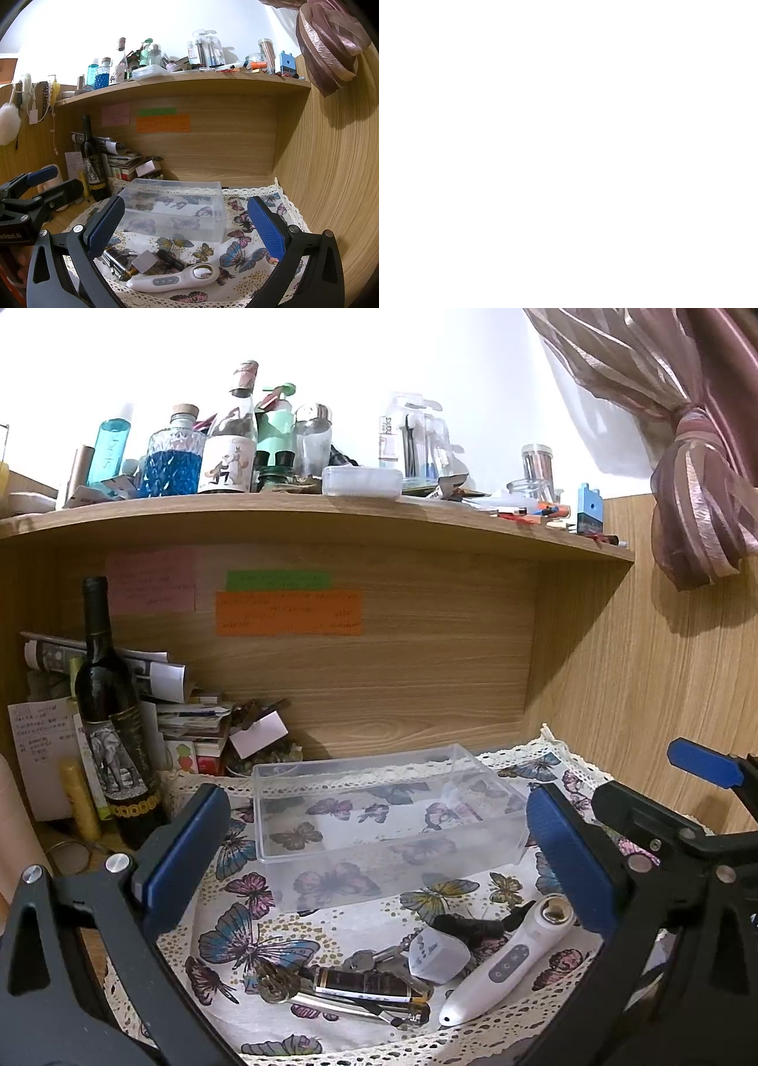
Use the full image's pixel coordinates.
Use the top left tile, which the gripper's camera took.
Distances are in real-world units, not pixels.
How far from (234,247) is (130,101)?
57.3cm

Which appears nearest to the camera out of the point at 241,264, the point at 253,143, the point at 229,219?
the point at 241,264

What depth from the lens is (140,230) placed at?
0.29m

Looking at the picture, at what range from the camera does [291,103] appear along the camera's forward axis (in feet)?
1.05

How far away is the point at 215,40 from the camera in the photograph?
14.64 inches

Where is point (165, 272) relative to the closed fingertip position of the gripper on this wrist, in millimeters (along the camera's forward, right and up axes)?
(71, -38, -169)

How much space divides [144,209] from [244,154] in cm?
38.1

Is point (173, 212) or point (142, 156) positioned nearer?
point (173, 212)

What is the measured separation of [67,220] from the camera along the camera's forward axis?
11.95 inches

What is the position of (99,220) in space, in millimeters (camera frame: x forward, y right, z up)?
(71, -52, -38)

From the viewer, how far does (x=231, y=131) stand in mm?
485

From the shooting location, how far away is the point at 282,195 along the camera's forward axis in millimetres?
353

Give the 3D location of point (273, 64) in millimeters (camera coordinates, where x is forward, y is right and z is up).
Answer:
(310, 259, 272)

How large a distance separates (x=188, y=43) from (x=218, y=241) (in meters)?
0.58

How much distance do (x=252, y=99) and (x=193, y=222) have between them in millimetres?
428

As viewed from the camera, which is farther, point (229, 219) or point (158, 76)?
point (229, 219)

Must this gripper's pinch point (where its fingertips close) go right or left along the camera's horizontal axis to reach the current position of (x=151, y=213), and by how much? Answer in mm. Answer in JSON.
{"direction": "left", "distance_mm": 69}

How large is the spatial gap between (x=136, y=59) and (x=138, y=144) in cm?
32.7

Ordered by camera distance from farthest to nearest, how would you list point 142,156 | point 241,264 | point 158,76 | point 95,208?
1. point 142,156
2. point 95,208
3. point 158,76
4. point 241,264

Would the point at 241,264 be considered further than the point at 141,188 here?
No

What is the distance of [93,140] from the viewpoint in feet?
1.31

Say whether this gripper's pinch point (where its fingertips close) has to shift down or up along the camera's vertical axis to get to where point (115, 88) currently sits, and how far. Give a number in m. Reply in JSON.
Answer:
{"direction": "up", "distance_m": 0.199}

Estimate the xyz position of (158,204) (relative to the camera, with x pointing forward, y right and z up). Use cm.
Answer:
(42.2, -8.1, -14.4)

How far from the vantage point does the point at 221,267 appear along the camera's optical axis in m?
0.21

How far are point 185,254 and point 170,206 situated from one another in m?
0.18

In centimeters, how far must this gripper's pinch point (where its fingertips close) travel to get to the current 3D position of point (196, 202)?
32.1

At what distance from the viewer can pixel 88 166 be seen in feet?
1.27
